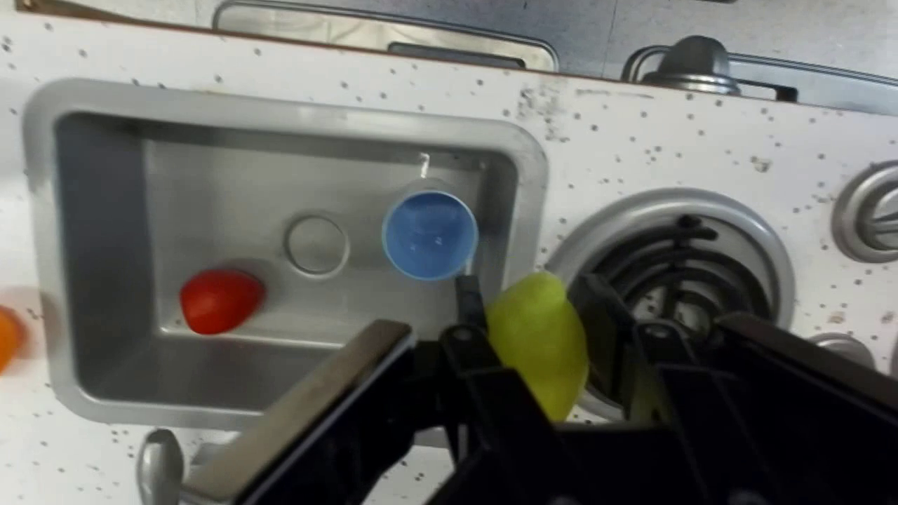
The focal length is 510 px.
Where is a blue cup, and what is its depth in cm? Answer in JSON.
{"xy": [431, 236], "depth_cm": 26.7}
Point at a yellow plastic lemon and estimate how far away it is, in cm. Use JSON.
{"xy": [541, 344], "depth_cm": 14.4}
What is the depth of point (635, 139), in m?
0.249
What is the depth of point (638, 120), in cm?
24.6
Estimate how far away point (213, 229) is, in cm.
32.2
